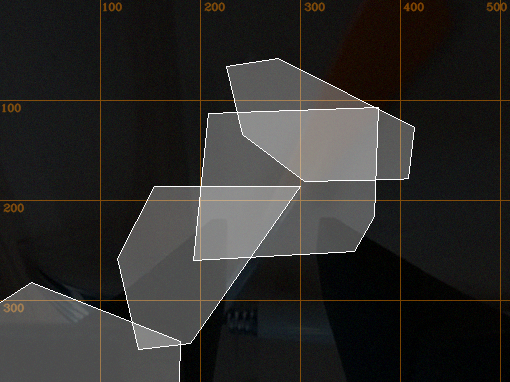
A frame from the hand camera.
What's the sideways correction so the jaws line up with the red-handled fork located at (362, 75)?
Right 0.015 m.

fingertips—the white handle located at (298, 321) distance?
Approx. 0.031 m.

